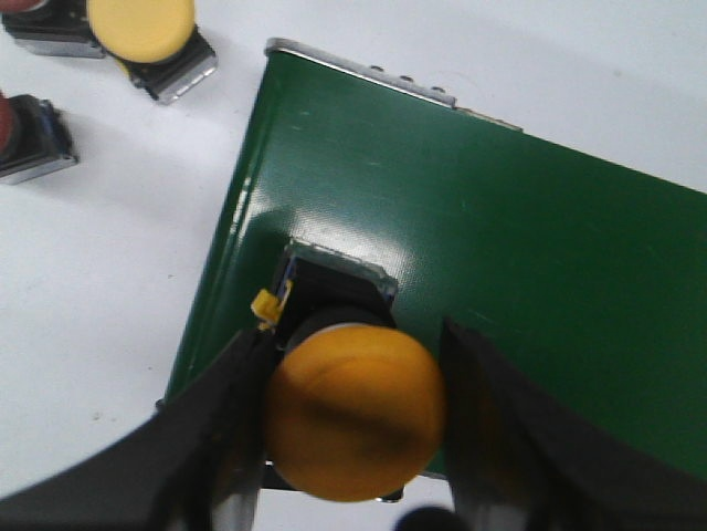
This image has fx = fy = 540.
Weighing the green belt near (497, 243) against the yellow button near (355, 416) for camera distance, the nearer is the yellow button.
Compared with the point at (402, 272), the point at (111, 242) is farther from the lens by 2 in.
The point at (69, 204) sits 11 in from the camera.
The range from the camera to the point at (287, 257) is 6 in.
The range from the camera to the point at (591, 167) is 9 in.
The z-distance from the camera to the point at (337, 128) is 9 in.
